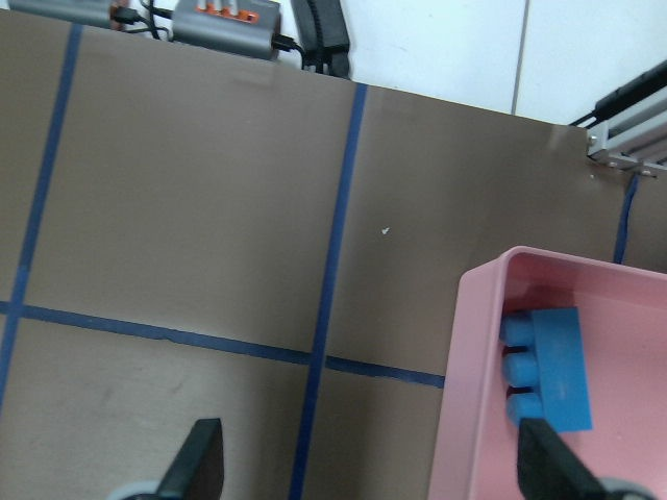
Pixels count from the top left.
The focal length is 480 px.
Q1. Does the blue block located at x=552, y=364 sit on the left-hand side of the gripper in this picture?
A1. no

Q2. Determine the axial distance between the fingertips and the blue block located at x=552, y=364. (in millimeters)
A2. Around 208 mm forward.

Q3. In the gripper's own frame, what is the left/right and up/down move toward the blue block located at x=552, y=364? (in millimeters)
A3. It's 153 mm right and 53 mm down.

